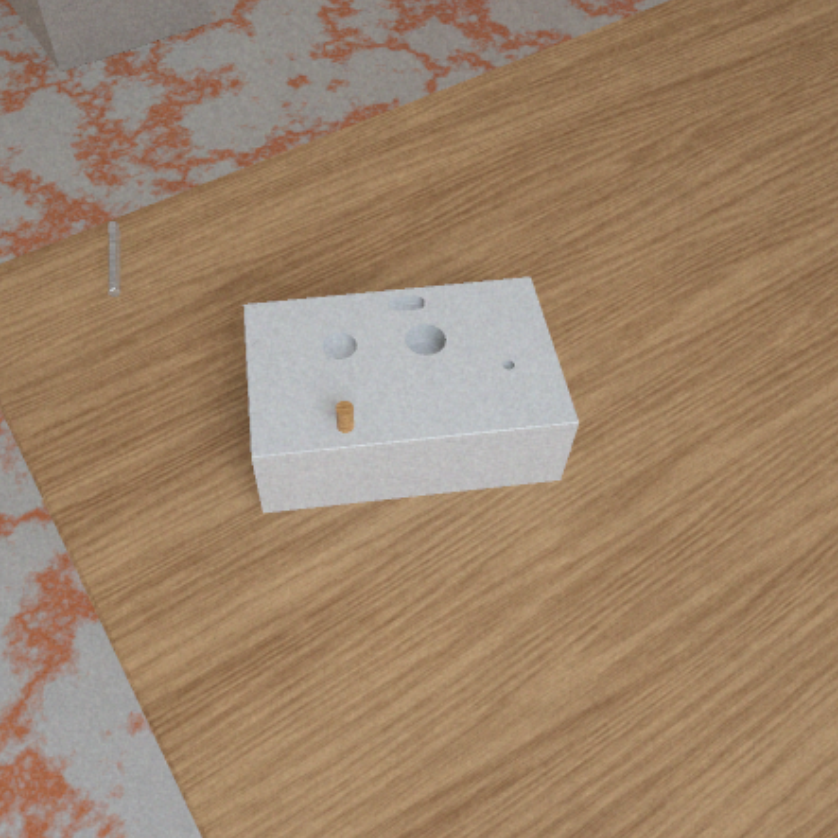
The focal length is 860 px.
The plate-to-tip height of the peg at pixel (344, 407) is 1.3 cm.
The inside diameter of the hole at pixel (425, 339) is 1.9 cm.
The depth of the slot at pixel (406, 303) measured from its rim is 0.6 cm.
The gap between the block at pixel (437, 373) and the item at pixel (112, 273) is 9.3 cm.
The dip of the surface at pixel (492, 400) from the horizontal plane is 0 degrees.
